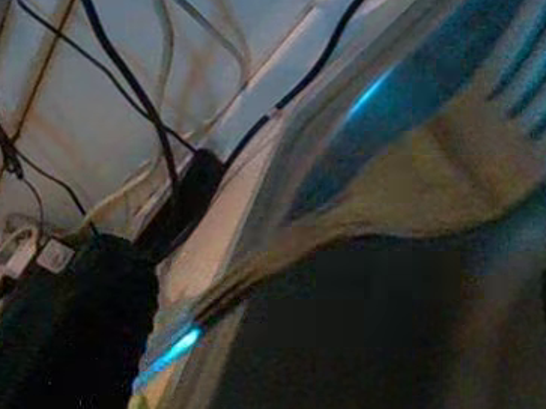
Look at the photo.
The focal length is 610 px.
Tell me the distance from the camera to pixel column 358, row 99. In camera coordinates, pixel column 358, row 99 has a depth of 14.9 inches.
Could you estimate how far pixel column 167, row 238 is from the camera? The depth at pixel column 167, row 238 is 24.2 inches.
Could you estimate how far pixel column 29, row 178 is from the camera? In this image, the depth of pixel column 29, row 178 is roughly 29.4 inches.
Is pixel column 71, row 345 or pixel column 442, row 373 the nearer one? Comparing pixel column 71, row 345 and pixel column 442, row 373, the smaller distance from the camera belongs to pixel column 71, row 345.
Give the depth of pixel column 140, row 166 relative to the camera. The distance between the lens and pixel column 140, row 166 is 25.6 inches.
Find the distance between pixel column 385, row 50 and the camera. The estimated depth of pixel column 385, row 50 from the camera is 14.6 inches.
